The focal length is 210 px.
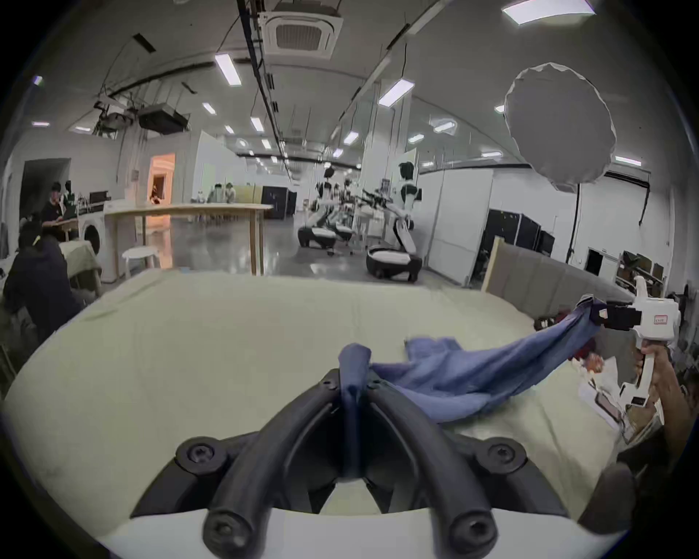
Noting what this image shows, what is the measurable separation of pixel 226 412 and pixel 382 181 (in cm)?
603.0

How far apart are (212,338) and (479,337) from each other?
0.84 m

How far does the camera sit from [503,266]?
1.05 meters

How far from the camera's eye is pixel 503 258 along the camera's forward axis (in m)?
1.05

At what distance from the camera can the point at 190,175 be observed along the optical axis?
457.5 centimetres

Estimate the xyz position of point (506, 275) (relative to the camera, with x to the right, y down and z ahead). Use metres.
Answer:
(0.946, -0.027, 1.024)

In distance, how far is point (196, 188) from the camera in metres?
4.92

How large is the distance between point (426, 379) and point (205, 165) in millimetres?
7863

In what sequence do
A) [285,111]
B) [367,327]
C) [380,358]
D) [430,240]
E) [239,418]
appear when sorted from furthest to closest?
1. [285,111]
2. [430,240]
3. [367,327]
4. [380,358]
5. [239,418]

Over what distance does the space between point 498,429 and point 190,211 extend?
6.841 feet

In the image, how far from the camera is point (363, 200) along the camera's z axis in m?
2.67

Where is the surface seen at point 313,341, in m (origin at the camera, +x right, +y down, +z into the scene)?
(-0.093, 0.157, 0.511)

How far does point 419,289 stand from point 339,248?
310.9 cm

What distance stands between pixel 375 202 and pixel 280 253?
5.789 feet

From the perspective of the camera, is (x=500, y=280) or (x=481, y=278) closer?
(x=500, y=280)

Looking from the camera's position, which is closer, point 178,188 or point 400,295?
point 400,295

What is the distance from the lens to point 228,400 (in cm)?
28.6

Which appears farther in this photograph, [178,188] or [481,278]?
[178,188]

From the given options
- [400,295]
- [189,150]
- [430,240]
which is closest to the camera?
[400,295]

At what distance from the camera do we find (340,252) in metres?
3.77

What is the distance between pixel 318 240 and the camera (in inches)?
141.32

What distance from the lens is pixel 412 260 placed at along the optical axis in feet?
8.29

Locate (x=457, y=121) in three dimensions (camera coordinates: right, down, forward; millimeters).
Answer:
(4016, -5925, 5550)
